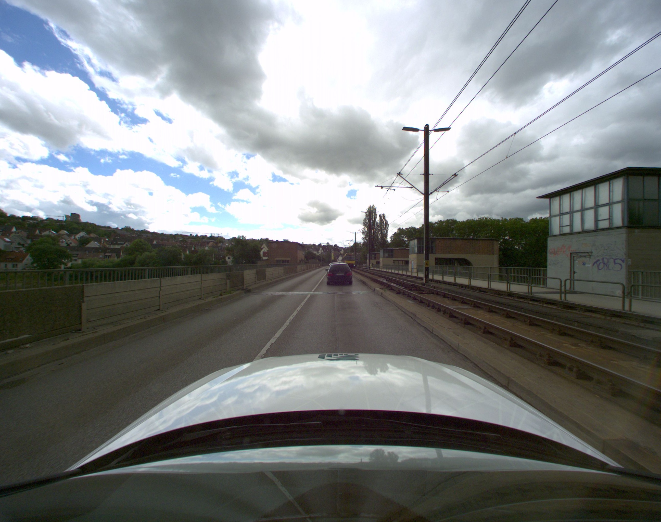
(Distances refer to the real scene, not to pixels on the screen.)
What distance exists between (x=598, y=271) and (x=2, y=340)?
63.1 feet

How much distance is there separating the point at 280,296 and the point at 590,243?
15222 mm

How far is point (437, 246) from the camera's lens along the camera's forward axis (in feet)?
123

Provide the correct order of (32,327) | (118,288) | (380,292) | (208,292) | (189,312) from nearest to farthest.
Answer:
(32,327) → (118,288) → (189,312) → (208,292) → (380,292)

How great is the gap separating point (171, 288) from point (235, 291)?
375 centimetres

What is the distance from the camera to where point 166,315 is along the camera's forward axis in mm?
6474

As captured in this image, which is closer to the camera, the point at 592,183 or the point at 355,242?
the point at 592,183

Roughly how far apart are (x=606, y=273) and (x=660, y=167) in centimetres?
469

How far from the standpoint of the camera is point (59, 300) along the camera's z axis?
4.43 m

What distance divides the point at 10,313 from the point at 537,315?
10.3 meters

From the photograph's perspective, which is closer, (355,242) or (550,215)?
(550,215)

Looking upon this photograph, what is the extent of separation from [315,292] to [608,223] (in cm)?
1401

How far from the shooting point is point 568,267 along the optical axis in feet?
43.7

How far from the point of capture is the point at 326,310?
771 cm

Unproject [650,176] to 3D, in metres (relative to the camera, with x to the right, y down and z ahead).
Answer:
(14.00, -3.62, 10.97)

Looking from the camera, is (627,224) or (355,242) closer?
(627,224)

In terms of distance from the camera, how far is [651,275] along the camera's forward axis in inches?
413

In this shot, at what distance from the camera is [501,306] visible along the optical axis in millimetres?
6835

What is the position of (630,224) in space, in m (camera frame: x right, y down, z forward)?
(12.86, -1.52, 10.76)

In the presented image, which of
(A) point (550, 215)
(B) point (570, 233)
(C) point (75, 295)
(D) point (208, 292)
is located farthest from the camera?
(A) point (550, 215)

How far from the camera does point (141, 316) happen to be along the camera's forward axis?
584 centimetres

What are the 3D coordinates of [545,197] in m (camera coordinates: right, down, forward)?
(12.57, -3.65, 14.81)

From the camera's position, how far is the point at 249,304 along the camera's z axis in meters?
8.88
